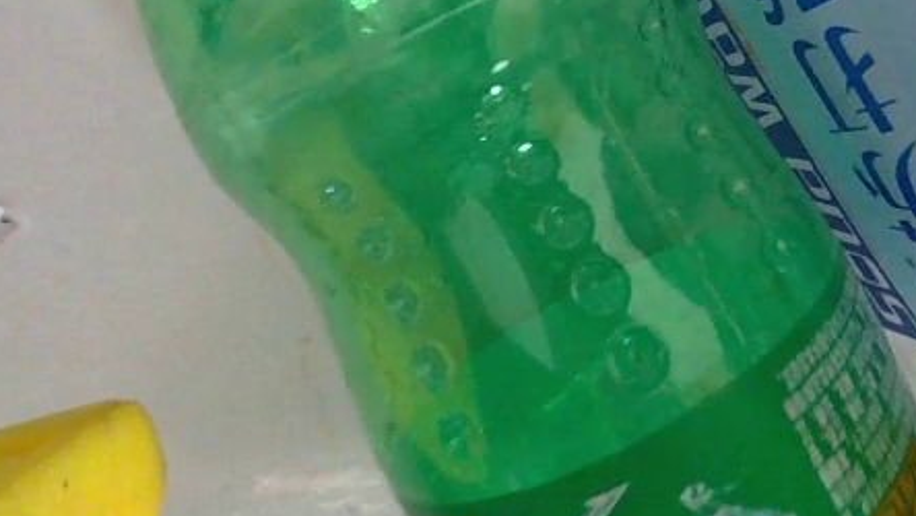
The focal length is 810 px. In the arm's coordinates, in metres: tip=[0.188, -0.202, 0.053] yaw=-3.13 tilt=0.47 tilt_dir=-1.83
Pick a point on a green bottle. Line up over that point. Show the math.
Green bottle: pixel (529, 242)
Going straight down, the gripper lands at: (563, 441)
Error right in the image: about -0.006 m
Error up in the image: about 0.025 m
Image right, in the arm's axes = (cos(yaw), sin(yaw)) = (cos(-3.13), sin(-3.13)) = (-1.000, -0.012)
Image up, in the arm's axes = (-sin(yaw), cos(yaw)) = (0.012, -1.000)
Move = error right * image right + error up * image up = -0.006 * (-1.000, -0.012) + 0.025 * (0.012, -1.000) = (0.006, -0.025) m
Target = tip + move = (0.188, -0.202) + (0.006, -0.025) = (0.194, -0.227) m
Distance to move = sqrt(0.006^2 + (-0.025)^2) = 0.026 m
Lined up before moving (within 0.02 m)? 0.026 >= 0.02, so no
